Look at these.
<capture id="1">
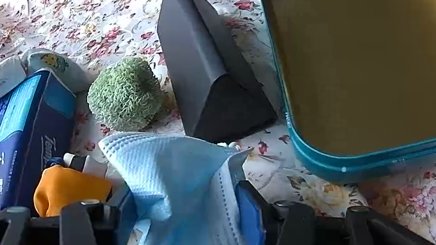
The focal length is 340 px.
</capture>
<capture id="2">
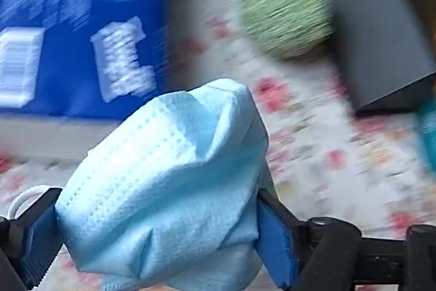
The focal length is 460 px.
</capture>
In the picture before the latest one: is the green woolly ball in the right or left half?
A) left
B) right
A)
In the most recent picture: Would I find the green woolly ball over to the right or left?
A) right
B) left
A)
